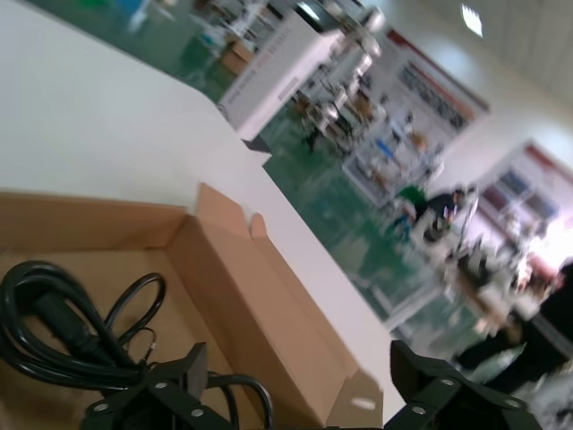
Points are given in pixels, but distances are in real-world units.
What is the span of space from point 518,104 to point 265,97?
18.895 feet

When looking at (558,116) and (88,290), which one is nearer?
(88,290)

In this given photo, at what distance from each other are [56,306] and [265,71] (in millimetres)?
2397

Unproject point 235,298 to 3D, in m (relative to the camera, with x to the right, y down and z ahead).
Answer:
(-0.051, 0.079, 0.336)

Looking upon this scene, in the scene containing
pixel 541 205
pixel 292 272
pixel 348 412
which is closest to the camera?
pixel 348 412

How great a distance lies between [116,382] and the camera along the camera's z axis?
201 millimetres

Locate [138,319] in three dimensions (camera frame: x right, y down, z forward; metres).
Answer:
(-0.126, 0.086, 0.294)

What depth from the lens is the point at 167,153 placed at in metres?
0.548

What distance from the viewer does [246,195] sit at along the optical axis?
654 millimetres

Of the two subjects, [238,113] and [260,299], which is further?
[238,113]

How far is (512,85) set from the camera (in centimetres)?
615.0

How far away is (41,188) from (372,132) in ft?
22.982

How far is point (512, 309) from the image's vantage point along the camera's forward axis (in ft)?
5.127

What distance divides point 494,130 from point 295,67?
5363 mm

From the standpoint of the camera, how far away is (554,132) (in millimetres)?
5894

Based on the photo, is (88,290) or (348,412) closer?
(88,290)

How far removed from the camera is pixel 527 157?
19.667ft

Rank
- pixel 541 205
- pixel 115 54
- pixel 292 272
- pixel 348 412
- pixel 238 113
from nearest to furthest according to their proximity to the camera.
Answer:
pixel 348 412
pixel 292 272
pixel 115 54
pixel 238 113
pixel 541 205

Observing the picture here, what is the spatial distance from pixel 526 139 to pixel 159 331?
23.875 ft

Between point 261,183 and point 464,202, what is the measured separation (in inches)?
247.20

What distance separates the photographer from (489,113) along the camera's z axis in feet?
20.475

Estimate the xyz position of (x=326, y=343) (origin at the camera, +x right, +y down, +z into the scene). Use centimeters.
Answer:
(5.1, 16.8, 46.2)

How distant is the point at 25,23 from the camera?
1.689 feet
